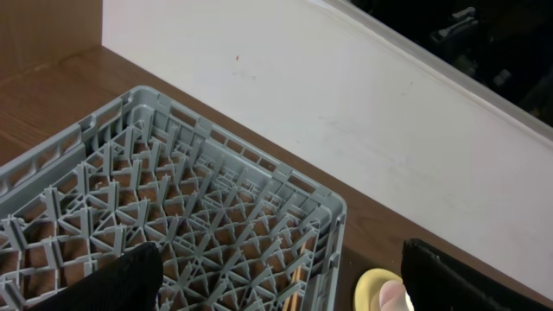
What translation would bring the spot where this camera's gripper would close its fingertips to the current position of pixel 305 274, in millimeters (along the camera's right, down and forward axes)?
(51, 184, 419)

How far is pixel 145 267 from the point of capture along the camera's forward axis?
0.267 ft

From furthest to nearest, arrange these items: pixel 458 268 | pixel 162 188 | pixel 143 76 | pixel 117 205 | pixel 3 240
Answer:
pixel 143 76
pixel 162 188
pixel 117 205
pixel 3 240
pixel 458 268

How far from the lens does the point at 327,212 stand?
0.601 m

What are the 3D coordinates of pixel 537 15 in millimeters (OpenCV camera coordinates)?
(503, -274, 542)

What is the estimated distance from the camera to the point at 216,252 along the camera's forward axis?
48.6 cm

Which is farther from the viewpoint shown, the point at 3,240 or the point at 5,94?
the point at 5,94

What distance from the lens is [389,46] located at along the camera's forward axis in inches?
21.78

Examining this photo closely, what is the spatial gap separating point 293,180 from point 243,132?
214 millimetres

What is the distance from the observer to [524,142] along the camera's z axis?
1.925 ft

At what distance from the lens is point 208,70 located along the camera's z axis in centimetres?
69.4

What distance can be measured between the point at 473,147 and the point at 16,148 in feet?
2.962

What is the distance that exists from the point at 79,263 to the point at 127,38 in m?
0.553

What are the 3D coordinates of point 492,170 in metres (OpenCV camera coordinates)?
(0.492, 0.034, 0.640)

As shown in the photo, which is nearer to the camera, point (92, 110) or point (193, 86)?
point (92, 110)

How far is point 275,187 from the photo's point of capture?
0.618m

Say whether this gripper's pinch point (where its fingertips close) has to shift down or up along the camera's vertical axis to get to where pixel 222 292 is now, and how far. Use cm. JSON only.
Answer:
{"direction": "down", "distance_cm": 18.5}

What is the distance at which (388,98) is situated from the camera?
0.612 meters

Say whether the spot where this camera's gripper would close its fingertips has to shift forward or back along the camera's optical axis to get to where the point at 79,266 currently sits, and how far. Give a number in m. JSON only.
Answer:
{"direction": "forward", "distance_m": 0.307}

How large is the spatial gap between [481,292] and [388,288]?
0.553 meters

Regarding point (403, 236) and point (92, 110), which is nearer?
point (92, 110)

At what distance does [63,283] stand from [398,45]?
27.10 inches

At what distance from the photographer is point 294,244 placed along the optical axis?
562mm

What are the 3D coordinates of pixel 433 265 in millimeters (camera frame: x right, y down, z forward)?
(43, 30, 77)

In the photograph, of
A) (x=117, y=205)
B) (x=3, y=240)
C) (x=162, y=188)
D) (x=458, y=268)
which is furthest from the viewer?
(x=162, y=188)

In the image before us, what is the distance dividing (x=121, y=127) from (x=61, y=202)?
179 millimetres

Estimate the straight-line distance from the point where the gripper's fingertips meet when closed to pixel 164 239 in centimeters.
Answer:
42.8
